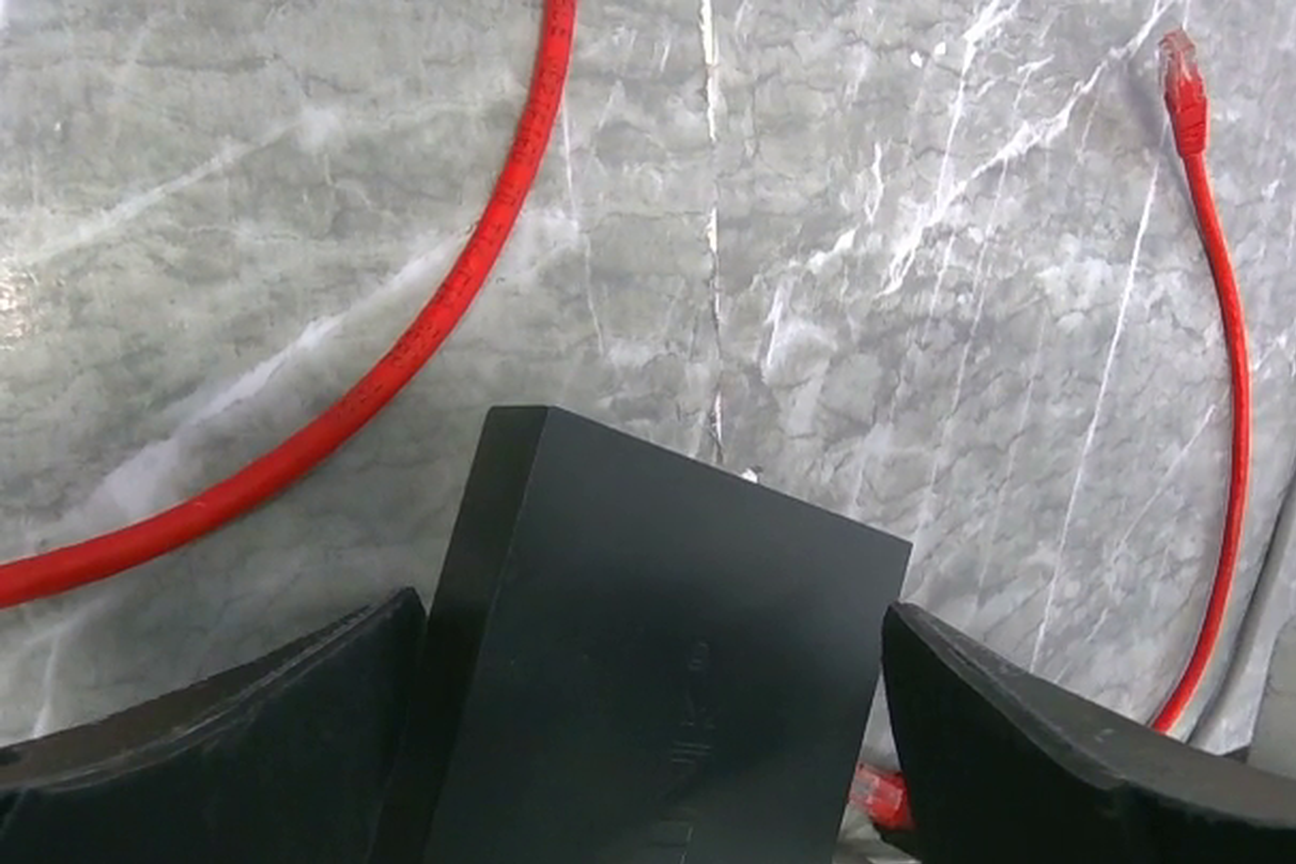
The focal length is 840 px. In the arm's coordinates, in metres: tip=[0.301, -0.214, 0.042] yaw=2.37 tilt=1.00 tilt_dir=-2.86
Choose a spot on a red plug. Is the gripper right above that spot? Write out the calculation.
Red plug: pixel (1185, 95)
Going straight down, the gripper lands at: (648, 618)
Error right in the picture ≈ 0.234 m
Error up in the picture ≈ 0.158 m
Picture right, in the arm's axes = (cos(yaw), sin(yaw)) = (cos(2.37), sin(2.37)) = (-0.717, 0.697)
Picture up, in the arm's axes = (-sin(yaw), cos(yaw)) = (-0.697, -0.717)
Move = error right × picture right + error up × picture up = 0.234 × (-0.717, 0.697) + 0.158 × (-0.697, -0.717) = (-0.278, 0.050) m
Target = tip + move = (0.301, -0.214) + (-0.278, 0.050) = (0.023, -0.164) m
Distance to move = √((-0.278)² + 0.050²) = 0.282 m
Lined up (within 0.02 m)? 0.282 ≥ 0.02, so no
